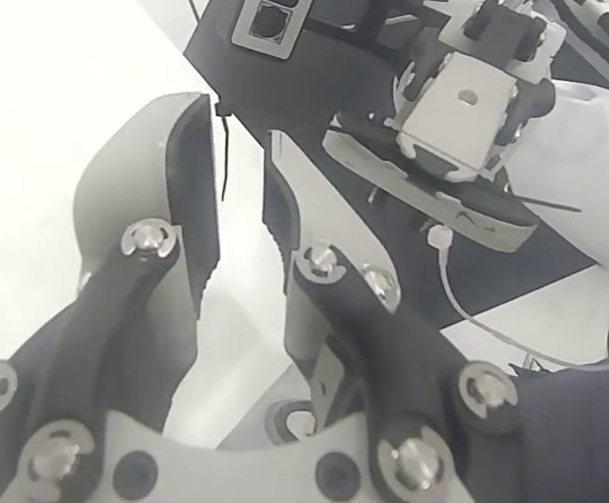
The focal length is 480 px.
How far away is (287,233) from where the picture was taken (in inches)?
4.23

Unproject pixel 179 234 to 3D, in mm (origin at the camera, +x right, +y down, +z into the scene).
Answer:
(-24, -3, 93)

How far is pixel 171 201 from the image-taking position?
0.10 meters

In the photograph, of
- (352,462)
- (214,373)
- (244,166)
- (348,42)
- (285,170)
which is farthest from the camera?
(244,166)

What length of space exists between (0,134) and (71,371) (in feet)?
1.41

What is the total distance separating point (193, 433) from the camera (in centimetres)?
40.2

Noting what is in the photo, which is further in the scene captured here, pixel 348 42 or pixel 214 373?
pixel 214 373

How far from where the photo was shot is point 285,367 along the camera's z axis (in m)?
0.47

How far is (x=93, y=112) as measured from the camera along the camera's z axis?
1.520 ft

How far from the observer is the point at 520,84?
5.89 inches

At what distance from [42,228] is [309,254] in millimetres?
374

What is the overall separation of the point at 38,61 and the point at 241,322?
345 millimetres

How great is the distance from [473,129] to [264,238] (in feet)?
1.32

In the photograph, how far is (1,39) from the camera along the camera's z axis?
1.429ft

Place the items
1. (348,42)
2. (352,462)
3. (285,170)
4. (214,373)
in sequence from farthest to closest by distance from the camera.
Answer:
(214,373) > (348,42) > (285,170) > (352,462)

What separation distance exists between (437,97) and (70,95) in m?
0.45

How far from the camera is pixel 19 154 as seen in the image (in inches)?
15.90

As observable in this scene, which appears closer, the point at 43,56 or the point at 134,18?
the point at 43,56

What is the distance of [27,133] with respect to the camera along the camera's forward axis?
1.361ft

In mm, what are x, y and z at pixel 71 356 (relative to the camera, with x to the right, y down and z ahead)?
(-35, 16, 73)

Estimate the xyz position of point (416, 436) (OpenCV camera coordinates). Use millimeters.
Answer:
(14, 24, 70)

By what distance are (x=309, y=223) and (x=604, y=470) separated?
1.849ft
